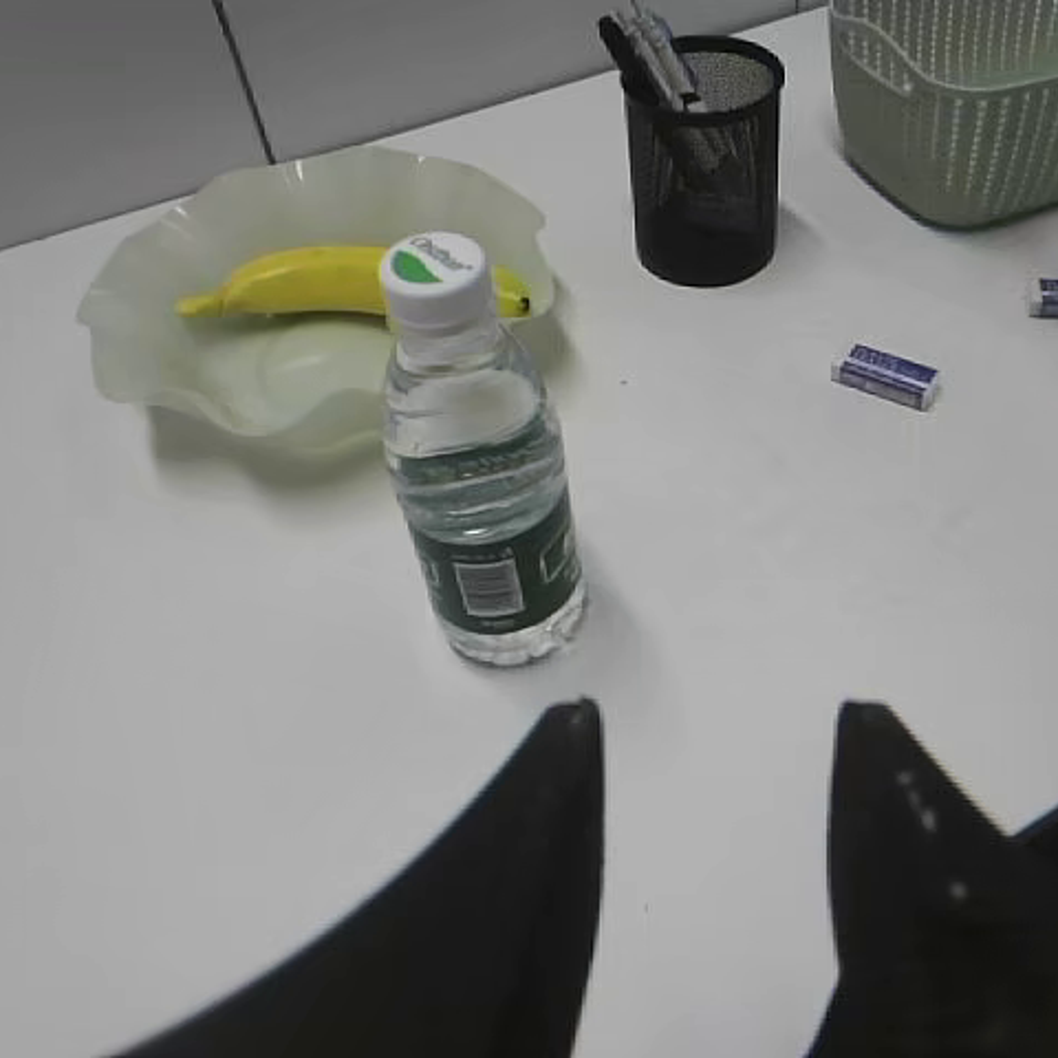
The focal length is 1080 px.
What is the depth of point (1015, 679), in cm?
41.0
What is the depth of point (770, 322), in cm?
55.8
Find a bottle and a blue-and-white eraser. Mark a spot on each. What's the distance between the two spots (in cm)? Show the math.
Bottle: at (472, 424), depth ≈ 32.7 cm
Blue-and-white eraser: at (889, 375), depth ≈ 51.1 cm
Gap in the image plane ≈ 16.3 cm
Depth gap = 51.1 - 32.7 = 18.4 cm
Straight-line distance = sqrt(gap in the image plane^2 + depth gap^2) = sqrt(16.3^2 + 18.4^2) = 24.6 cm
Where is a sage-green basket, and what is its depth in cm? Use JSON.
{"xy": [986, 111], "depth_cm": 54.1}
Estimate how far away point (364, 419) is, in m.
0.48
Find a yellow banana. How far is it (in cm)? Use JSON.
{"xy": [309, 276], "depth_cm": 54.2}
